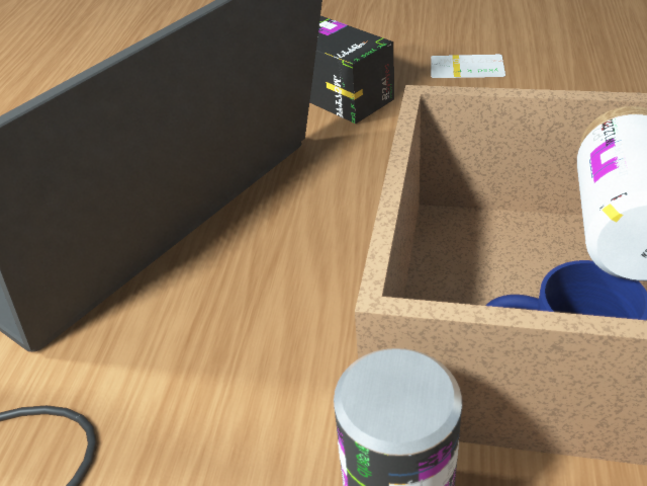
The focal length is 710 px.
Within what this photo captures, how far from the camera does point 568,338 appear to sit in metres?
0.394

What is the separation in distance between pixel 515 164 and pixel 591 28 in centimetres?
39.6

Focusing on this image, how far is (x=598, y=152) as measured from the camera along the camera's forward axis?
485 millimetres

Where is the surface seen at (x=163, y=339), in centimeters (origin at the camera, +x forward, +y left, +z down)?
(57.0, 12.8, 7.7)

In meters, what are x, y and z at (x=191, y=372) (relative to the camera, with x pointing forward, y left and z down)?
(0.544, 0.100, 0.098)

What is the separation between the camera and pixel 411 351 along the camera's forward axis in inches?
15.21

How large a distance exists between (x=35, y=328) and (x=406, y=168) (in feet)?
1.010

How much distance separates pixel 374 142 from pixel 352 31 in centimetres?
13.4

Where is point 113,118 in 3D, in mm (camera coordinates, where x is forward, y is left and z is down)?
(492, 144, -85)

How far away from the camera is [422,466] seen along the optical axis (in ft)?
1.164

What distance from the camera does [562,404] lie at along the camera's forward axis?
433 mm

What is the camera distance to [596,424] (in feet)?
1.442

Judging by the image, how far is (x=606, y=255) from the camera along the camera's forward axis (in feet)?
1.487

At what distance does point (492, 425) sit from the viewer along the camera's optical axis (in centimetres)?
46.1

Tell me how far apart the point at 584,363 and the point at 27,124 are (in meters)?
0.357

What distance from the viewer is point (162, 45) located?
0.491m

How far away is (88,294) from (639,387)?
41.4 centimetres
